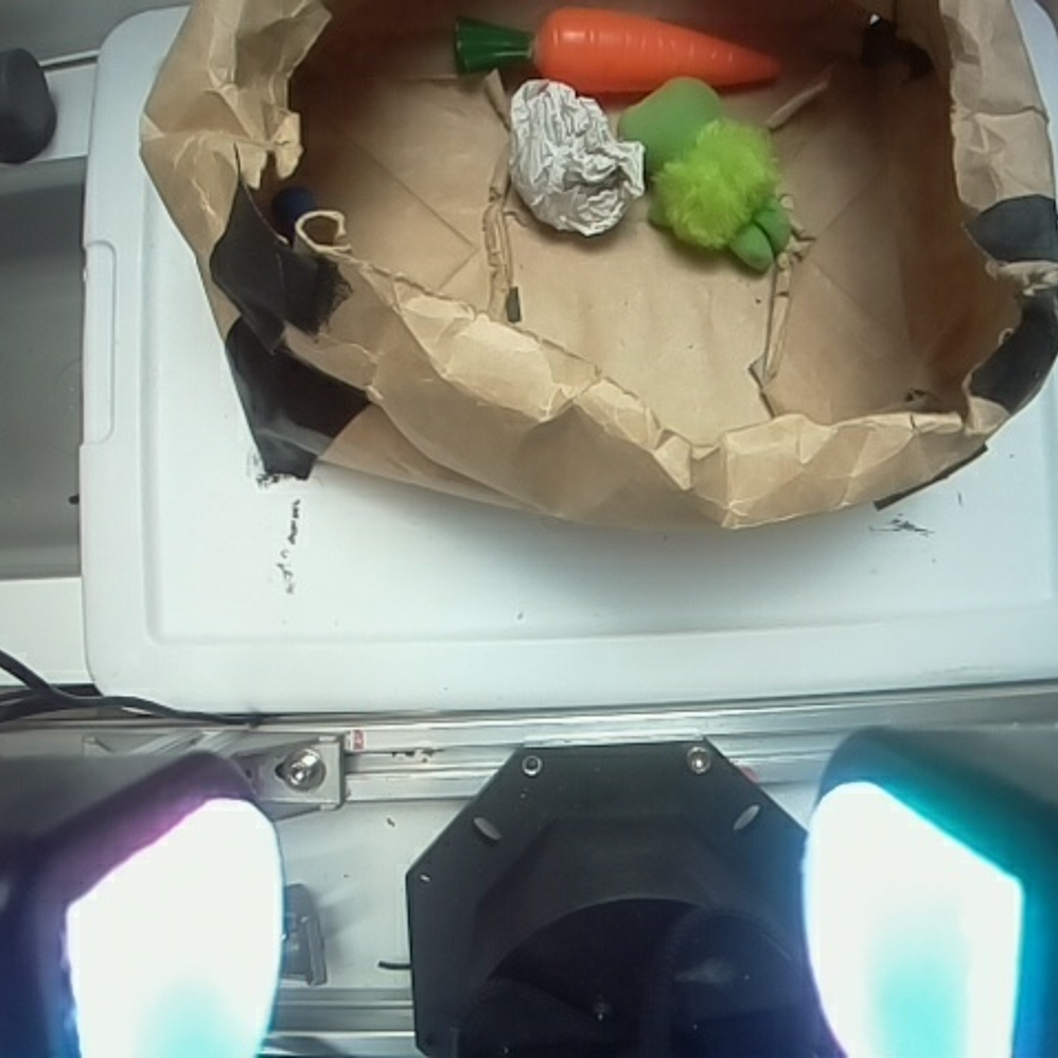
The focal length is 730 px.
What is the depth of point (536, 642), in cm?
27.3
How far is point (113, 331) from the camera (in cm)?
28.6
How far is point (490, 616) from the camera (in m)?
0.275
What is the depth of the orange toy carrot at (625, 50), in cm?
28.2
